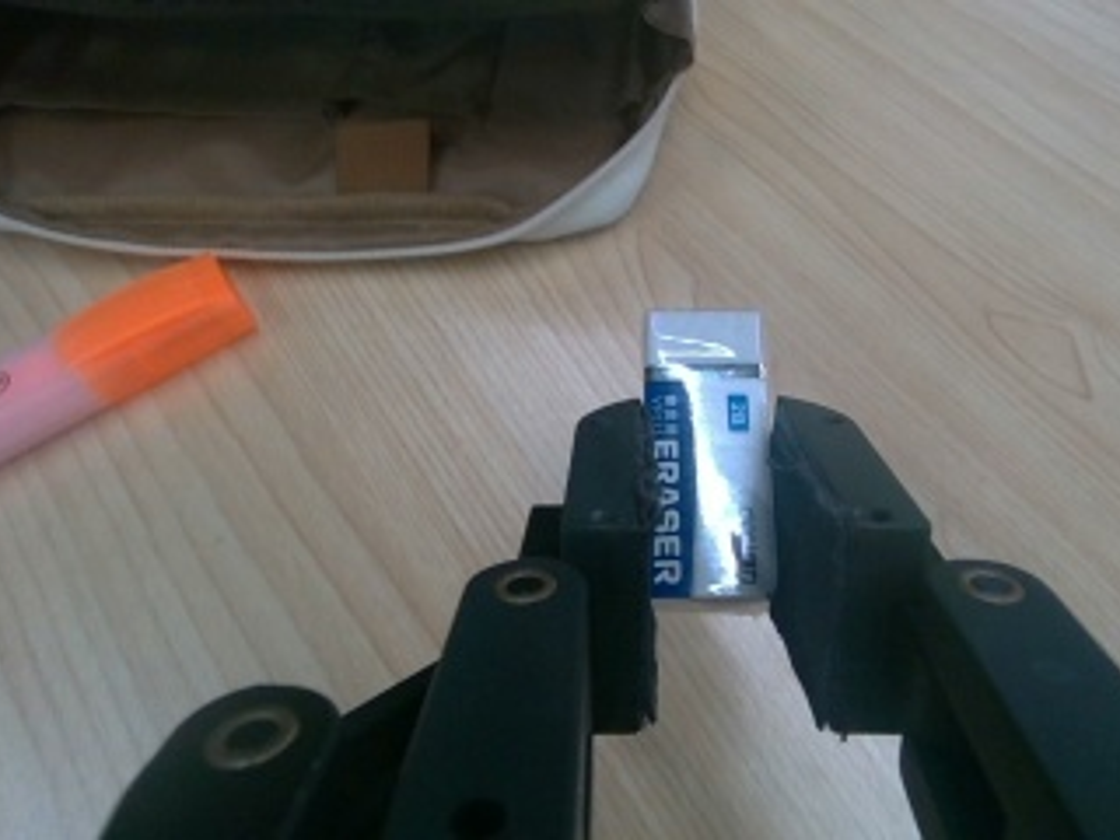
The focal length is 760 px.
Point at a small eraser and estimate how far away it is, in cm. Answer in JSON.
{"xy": [705, 470], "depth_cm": 8.9}
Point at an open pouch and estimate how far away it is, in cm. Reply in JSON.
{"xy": [306, 124], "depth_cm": 21.8}
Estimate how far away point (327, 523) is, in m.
0.174
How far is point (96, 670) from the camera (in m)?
0.160
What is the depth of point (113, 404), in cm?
18.6
